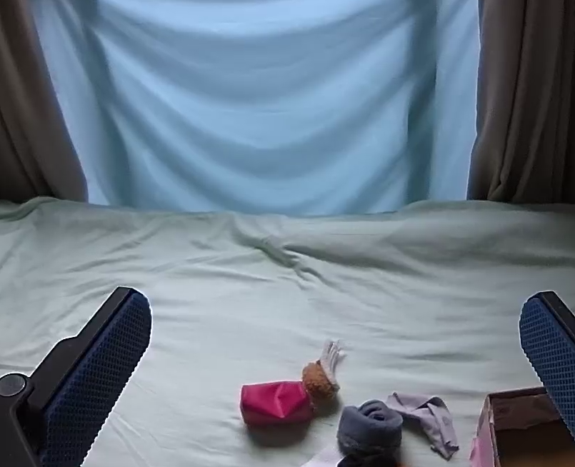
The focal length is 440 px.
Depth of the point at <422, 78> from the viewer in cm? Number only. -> 102.4
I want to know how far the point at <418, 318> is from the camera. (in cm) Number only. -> 75.2
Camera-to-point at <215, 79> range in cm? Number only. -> 111.3
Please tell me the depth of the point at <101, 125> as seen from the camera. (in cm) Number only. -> 125.1
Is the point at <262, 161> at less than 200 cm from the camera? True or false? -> true
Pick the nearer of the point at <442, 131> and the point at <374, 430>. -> point at <374, 430>
